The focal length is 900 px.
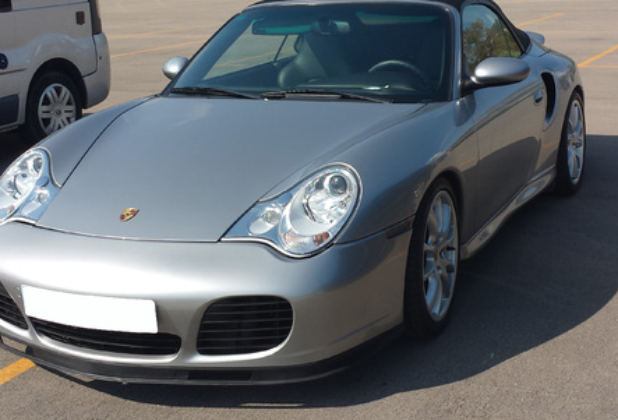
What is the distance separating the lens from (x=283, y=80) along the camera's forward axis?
171 inches

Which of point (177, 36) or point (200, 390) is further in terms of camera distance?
point (177, 36)

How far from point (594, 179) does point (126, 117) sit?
3.59m

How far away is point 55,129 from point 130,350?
16.7ft

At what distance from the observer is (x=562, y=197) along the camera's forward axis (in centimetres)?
585

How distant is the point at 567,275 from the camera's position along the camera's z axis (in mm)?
4453

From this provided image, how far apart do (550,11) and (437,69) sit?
1768 centimetres

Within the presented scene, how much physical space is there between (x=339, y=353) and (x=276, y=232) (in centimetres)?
47

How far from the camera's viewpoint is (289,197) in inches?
127

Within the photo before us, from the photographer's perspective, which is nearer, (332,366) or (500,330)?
(332,366)

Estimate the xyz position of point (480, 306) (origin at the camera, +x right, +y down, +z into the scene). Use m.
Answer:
(0.78, 0.44, 4.11)

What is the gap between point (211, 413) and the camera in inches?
126

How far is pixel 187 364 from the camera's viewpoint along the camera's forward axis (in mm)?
3056

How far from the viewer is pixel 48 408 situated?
330cm

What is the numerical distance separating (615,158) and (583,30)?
413 inches

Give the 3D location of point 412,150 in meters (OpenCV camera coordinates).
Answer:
(0.41, -0.24, 3.54)

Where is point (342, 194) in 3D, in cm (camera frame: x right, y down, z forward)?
(12, -6, 323)

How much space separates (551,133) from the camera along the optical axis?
17.4ft

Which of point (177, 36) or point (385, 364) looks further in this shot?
point (177, 36)

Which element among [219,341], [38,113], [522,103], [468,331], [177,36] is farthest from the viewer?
[177,36]

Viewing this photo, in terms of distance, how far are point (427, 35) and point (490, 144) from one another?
0.62 m

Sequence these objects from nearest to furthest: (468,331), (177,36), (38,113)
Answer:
(468,331)
(38,113)
(177,36)

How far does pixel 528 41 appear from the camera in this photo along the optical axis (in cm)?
566
